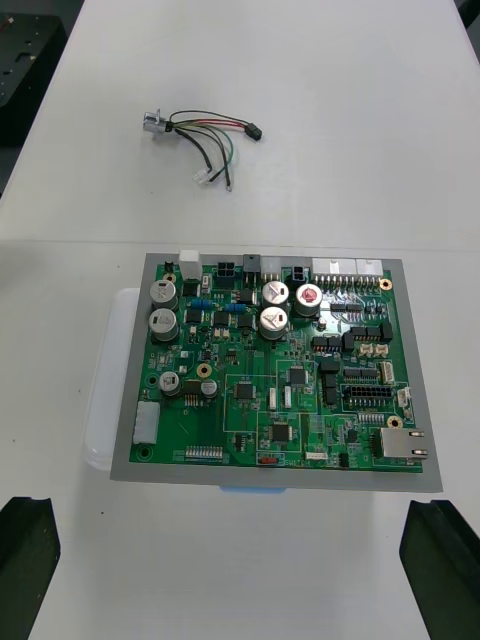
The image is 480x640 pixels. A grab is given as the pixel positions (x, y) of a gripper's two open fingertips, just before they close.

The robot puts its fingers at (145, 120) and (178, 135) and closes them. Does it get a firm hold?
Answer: Yes

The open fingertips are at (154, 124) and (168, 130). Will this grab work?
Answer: No

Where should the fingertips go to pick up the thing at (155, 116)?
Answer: [[139, 120], [184, 133]]

